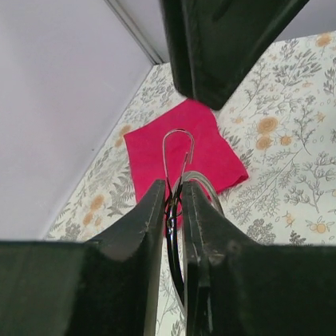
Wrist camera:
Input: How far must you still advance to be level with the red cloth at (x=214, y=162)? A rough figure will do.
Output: About 0.25 m along the axis.
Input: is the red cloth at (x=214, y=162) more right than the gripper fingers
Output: Yes
